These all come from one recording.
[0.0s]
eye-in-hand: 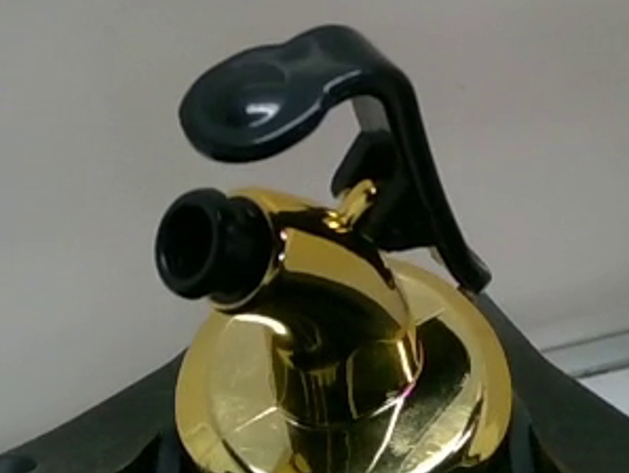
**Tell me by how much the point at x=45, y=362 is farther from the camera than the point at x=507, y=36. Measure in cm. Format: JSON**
{"estimate_cm": 14.5}

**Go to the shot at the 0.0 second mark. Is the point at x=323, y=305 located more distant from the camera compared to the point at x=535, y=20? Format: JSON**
{"estimate": false}

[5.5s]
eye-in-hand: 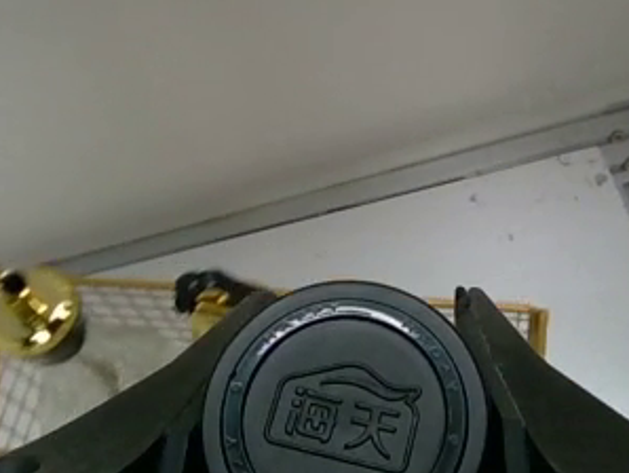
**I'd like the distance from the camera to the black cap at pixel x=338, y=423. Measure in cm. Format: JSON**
{"estimate_cm": 10.1}

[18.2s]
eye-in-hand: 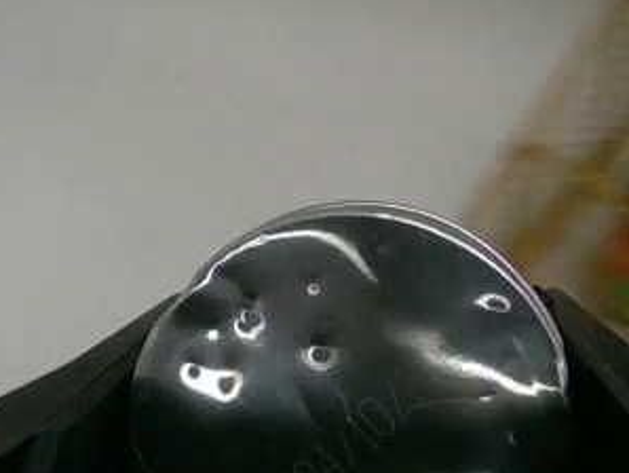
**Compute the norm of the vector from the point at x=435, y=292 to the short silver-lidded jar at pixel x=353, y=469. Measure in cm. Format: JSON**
{"estimate_cm": 2.4}

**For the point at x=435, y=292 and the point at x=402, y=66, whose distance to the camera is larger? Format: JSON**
{"estimate": "point at x=402, y=66"}

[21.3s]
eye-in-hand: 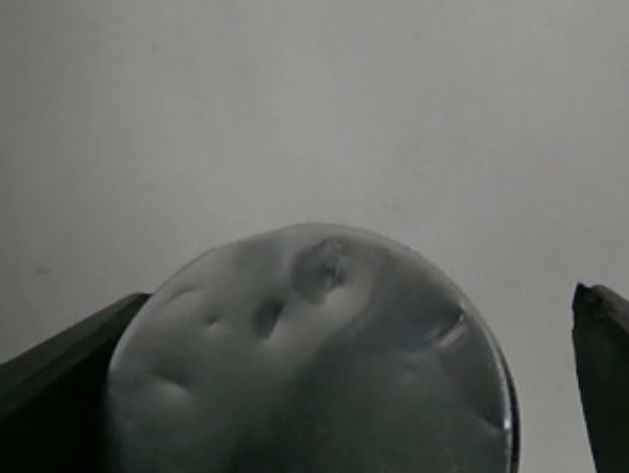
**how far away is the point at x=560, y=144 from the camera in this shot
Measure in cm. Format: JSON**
{"estimate_cm": 26.8}

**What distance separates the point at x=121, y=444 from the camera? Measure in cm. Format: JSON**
{"estimate_cm": 11.3}

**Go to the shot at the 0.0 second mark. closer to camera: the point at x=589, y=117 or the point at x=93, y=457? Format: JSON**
{"estimate": "point at x=93, y=457"}

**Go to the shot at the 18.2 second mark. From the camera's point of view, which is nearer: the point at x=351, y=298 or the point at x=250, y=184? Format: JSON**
{"estimate": "point at x=351, y=298"}

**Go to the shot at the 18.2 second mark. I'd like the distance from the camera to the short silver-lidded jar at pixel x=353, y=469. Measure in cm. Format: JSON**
{"estimate_cm": 10.1}

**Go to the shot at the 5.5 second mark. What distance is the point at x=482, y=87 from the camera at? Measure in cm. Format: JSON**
{"estimate_cm": 63.0}

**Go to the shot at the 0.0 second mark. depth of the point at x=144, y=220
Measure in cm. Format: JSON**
{"estimate_cm": 46.3}

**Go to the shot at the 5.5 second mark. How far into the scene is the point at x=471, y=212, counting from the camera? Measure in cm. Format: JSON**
{"estimate_cm": 65.3}

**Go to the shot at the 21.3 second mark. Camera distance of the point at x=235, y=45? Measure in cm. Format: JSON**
{"estimate_cm": 29.7}

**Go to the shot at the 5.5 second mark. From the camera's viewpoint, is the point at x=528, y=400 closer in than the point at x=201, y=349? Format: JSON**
{"estimate": true}

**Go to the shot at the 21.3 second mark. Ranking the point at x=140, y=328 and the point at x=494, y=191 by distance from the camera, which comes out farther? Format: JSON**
{"estimate": "point at x=494, y=191"}

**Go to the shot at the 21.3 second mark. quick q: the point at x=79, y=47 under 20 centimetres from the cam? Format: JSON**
{"estimate": false}

